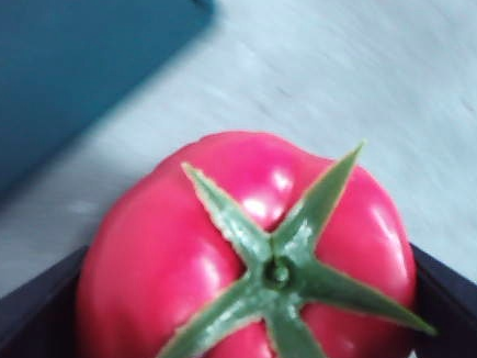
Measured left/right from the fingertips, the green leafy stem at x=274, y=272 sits 0.2 inches to the right.
